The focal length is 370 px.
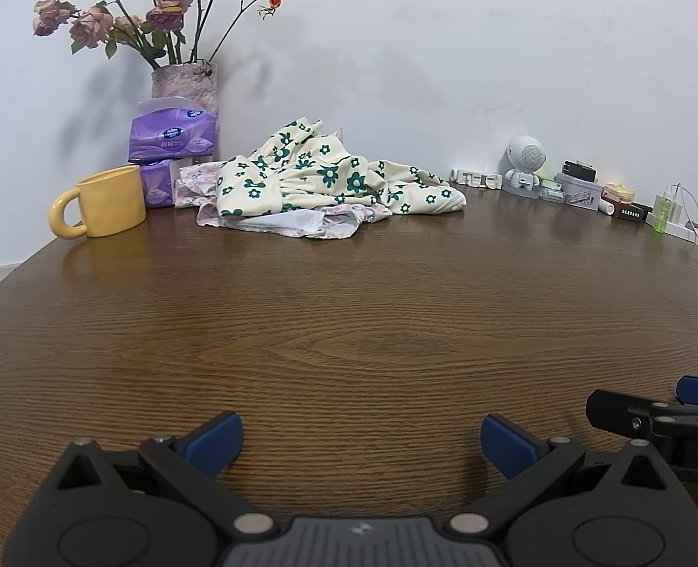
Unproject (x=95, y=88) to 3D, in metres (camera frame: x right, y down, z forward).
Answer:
(-0.577, -0.470, 0.604)

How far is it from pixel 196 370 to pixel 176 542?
15.6 centimetres

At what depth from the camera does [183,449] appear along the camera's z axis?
0.298ft

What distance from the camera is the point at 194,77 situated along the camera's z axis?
0.536 metres

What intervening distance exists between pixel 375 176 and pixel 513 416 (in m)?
0.368

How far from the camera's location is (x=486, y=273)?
0.320m

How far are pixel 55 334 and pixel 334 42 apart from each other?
690 mm

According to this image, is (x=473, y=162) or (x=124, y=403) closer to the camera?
(x=124, y=403)

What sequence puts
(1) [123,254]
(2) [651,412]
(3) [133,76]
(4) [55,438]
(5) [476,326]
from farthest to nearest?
(3) [133,76], (1) [123,254], (5) [476,326], (4) [55,438], (2) [651,412]

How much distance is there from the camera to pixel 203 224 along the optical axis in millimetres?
418

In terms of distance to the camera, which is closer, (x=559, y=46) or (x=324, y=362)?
(x=324, y=362)

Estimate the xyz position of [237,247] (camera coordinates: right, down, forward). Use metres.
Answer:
(-0.110, -0.037, 0.353)

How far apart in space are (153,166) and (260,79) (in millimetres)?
315

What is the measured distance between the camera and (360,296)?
0.270 meters

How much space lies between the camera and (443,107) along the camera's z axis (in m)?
0.691

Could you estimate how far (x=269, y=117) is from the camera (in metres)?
0.686

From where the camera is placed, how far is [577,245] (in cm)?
43.5

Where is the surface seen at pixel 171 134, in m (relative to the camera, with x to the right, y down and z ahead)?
(-0.261, -0.228, 0.469)

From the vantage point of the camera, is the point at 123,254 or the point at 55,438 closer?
the point at 55,438

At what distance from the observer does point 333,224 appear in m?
0.390

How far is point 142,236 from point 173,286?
0.562ft

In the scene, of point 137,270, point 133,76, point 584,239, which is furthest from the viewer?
point 133,76

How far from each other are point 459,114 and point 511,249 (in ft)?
1.478
